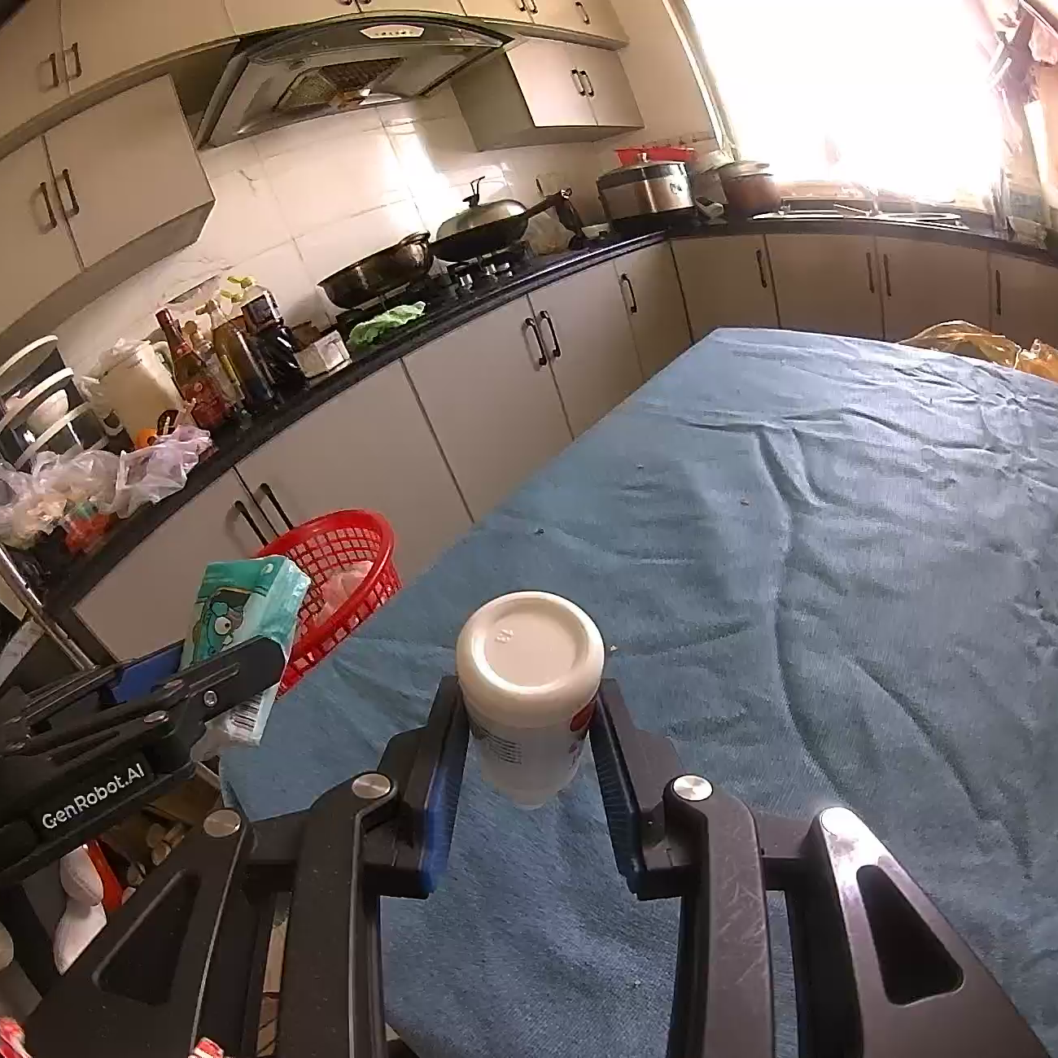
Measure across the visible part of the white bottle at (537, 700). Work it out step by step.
Real size ≈ 2.8 cm
Opposite edges: (457, 679), (591, 714)
Apparent size = sqrt((591 - 457)^2 + (714 - 679)^2) = 138 px
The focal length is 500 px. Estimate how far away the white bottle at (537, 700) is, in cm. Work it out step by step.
Depth = focal length * real size / apparent size = 500 * 2.8 / 138 = 10.1 cm
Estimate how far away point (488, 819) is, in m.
0.193
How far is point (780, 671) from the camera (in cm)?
20.4
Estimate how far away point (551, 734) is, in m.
0.097
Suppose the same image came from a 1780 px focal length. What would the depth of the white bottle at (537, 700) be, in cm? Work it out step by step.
Depth = focal length * real size / apparent size = 1780 * 2.8 / 138 = 36.1 cm
